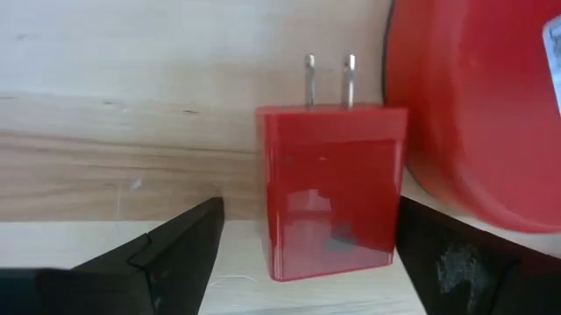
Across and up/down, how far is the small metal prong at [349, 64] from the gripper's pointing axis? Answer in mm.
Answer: 14 millimetres to the right, 53 millimetres up
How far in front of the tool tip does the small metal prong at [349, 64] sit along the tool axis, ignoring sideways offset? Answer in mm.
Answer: 12 millimetres
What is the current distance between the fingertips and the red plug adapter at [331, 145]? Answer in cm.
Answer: 3.6 centimetres
